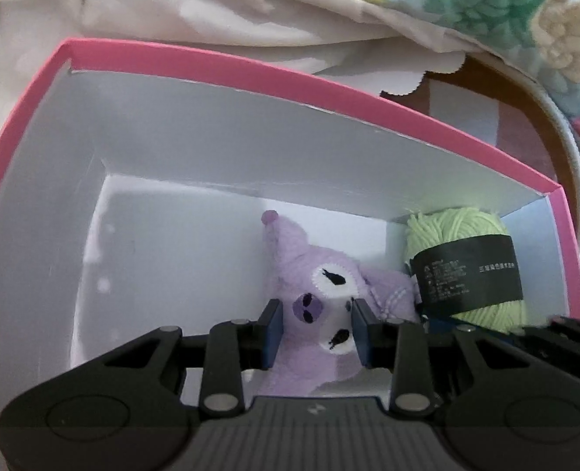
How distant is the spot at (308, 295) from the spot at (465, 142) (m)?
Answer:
0.104 m.
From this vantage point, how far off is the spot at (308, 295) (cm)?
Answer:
15.0 cm.
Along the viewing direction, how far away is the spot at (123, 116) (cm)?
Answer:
12.8 cm.
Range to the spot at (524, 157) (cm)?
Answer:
19.0 cm.
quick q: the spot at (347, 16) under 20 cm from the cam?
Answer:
Yes.
